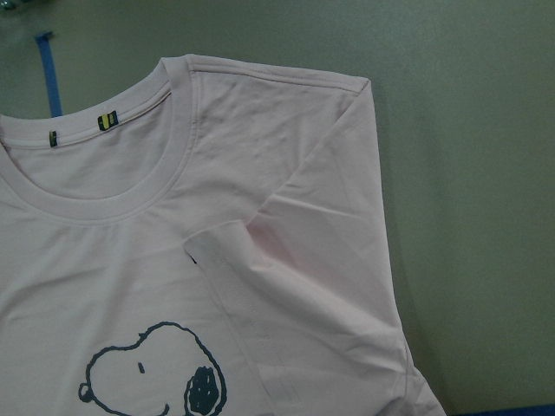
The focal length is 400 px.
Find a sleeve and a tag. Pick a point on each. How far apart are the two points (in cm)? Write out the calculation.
Sleeve: at (297, 275), depth ≈ 28.8 cm
Tag: at (107, 120), depth ≈ 31.6 cm
Gap in the image plane ≈ 18.9 cm
Depth gap = 31.6 - 28.8 = 2.8 cm
Straight-line distance = sqrt(gap in the image plane^2 + depth gap^2) = sqrt(18.9^2 + 2.8^2) = 19.1 cm
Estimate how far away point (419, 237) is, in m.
0.273
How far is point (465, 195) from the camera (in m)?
0.268
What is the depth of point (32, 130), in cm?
33.0
